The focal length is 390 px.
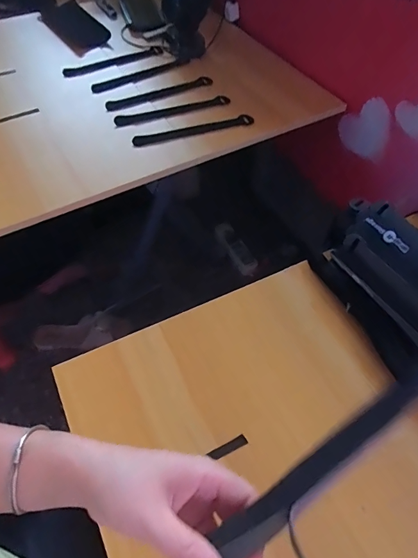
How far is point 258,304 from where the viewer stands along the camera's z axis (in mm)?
477

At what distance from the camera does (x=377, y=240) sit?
0.45 metres

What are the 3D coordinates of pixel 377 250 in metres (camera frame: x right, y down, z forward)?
(0.198, -0.033, 0.451)

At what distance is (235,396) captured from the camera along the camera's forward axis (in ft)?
1.50

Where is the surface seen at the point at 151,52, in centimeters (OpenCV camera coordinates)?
(-12.0, -47.4, 80.6)

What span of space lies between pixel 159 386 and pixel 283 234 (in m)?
0.81

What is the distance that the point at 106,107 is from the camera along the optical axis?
65.6cm

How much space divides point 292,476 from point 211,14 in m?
0.90

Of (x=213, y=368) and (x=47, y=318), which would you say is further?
(x=47, y=318)

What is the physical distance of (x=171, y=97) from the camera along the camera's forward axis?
687 millimetres

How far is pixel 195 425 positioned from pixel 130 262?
0.78 metres

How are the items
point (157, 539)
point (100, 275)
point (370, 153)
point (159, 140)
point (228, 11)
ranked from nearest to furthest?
point (157, 539), point (159, 140), point (370, 153), point (228, 11), point (100, 275)

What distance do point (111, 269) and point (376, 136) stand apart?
763mm

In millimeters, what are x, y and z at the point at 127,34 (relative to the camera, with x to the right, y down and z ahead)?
(-185, -557, 880)

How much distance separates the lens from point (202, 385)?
0.46 meters

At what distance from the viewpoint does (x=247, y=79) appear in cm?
75.3

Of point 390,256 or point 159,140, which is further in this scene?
point 159,140

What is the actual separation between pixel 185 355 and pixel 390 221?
0.959 ft

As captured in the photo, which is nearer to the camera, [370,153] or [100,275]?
[370,153]

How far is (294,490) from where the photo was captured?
0.742 ft

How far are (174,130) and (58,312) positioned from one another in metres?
0.73

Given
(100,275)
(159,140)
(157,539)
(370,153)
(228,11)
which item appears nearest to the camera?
(157,539)

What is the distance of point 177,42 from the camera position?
0.82 metres
